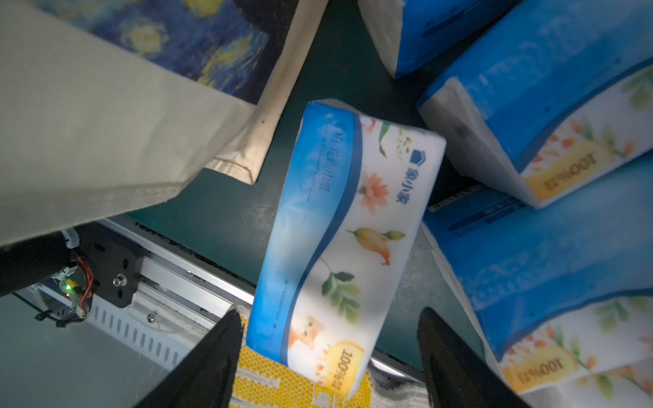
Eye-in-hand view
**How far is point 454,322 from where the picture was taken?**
20.0 centimetres.

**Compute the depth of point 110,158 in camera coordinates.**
8.1 centimetres.

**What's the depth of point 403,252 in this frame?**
10.9 centimetres.

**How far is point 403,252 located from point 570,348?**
7.5 centimetres.

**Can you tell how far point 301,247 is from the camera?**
11.7 centimetres.

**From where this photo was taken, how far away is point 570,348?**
10.1 centimetres.

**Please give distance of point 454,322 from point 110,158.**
24.3 centimetres.

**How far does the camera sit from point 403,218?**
10.6 centimetres.

